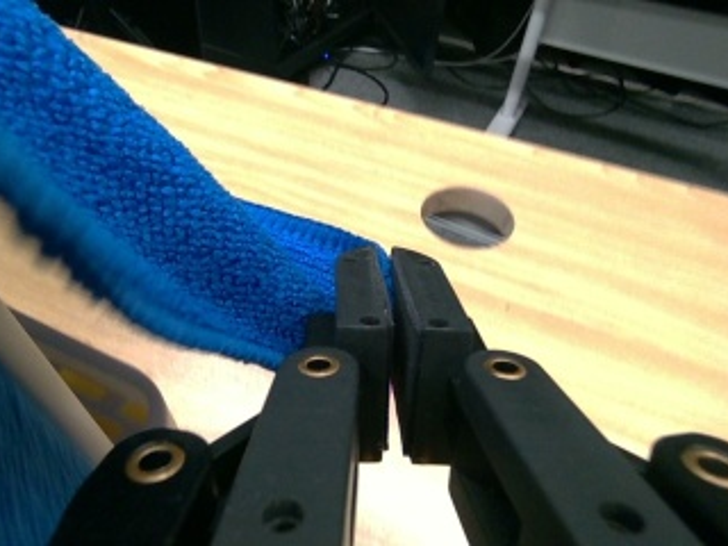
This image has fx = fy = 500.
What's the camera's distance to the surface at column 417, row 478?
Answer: The range from the camera to the surface at column 417, row 478 is 17.5 cm.
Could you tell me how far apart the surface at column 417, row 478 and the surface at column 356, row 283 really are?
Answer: The surface at column 417, row 478 and the surface at column 356, row 283 sit about 10.9 cm from each other.
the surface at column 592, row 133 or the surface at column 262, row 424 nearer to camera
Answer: Of the surface at column 592, row 133 and the surface at column 262, row 424, the camera is closer to the surface at column 262, row 424.
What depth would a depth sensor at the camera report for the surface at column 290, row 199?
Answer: The surface at column 290, row 199 sits 27.2 cm from the camera.
